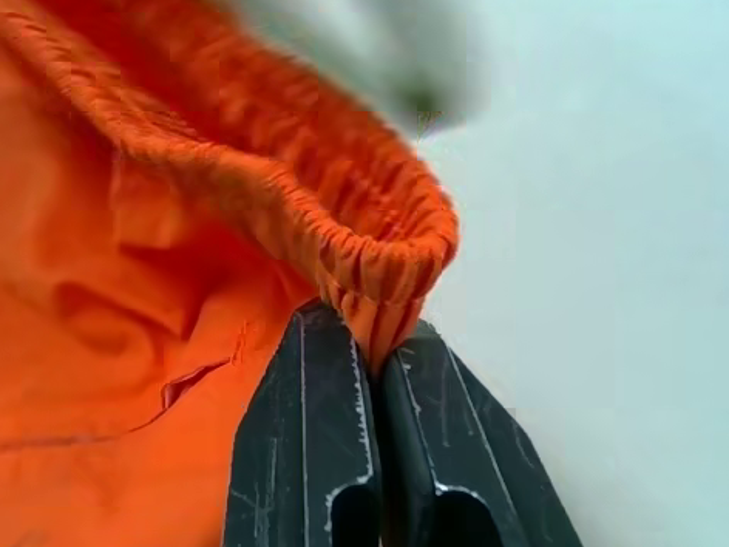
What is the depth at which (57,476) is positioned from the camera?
13.9 centimetres

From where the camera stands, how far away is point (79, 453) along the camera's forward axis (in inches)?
5.56

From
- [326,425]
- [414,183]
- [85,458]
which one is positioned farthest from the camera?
[85,458]

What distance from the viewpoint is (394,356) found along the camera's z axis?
0.237 ft

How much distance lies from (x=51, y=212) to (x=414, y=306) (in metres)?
0.141

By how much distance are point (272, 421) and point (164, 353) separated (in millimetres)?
94

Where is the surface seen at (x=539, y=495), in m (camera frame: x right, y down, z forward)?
(0.017, 0.022, 0.061)

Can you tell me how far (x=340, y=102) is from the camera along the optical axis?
10.4cm

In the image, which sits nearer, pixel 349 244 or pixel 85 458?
pixel 349 244

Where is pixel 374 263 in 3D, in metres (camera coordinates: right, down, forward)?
(0.001, -0.001, 0.073)

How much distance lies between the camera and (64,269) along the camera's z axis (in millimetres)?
162

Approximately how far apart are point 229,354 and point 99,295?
0.046 metres

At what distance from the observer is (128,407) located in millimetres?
145

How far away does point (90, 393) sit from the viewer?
0.488ft

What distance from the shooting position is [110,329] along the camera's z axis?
15.5cm

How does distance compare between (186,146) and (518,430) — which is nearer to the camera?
(518,430)

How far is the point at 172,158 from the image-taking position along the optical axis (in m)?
0.107

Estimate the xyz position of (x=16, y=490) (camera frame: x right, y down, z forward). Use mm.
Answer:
(-85, 53, 140)

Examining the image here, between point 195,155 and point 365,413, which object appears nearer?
point 365,413

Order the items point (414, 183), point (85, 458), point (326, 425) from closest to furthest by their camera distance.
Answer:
point (326, 425), point (414, 183), point (85, 458)

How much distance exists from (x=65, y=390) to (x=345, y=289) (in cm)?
10.8

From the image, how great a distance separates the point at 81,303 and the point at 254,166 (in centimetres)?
9.3
